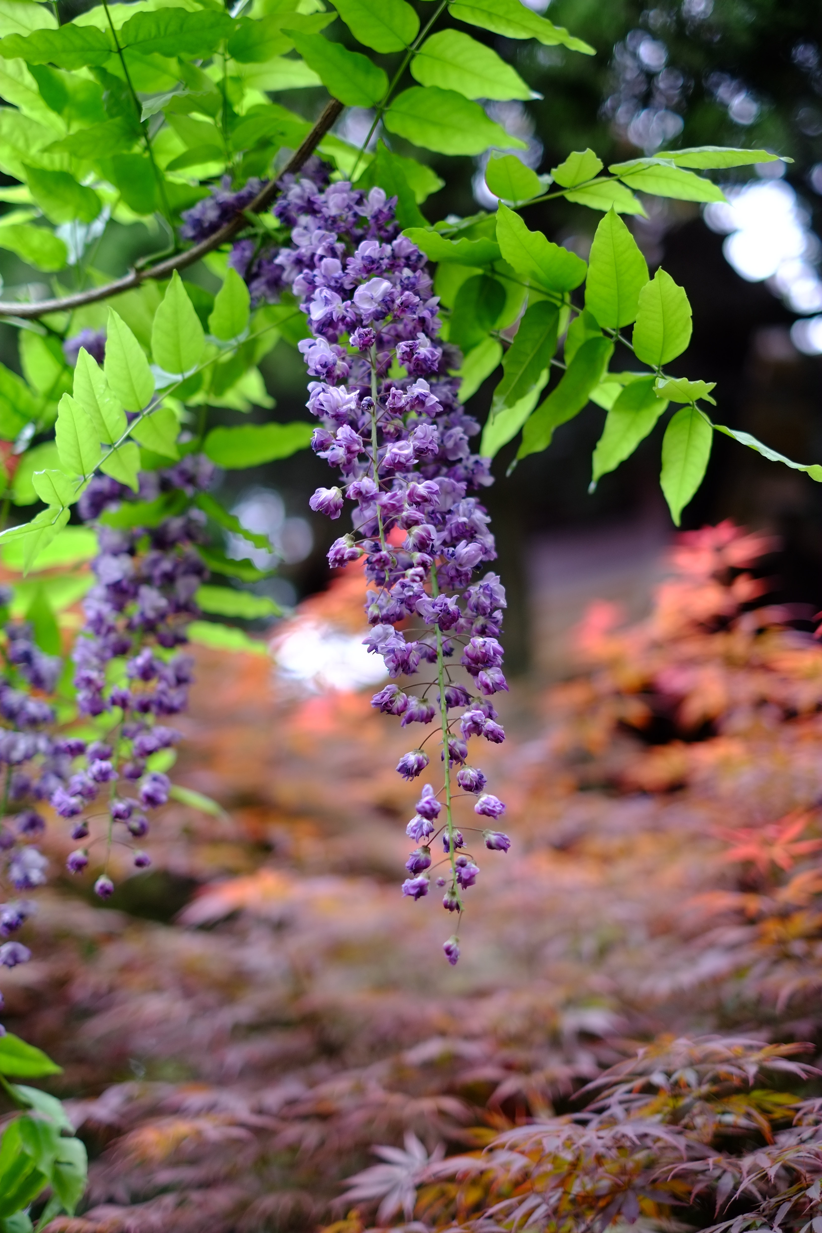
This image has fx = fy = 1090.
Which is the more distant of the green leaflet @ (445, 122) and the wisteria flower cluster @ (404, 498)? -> the green leaflet
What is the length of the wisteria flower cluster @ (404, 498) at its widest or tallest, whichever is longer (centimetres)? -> 28.0 cm
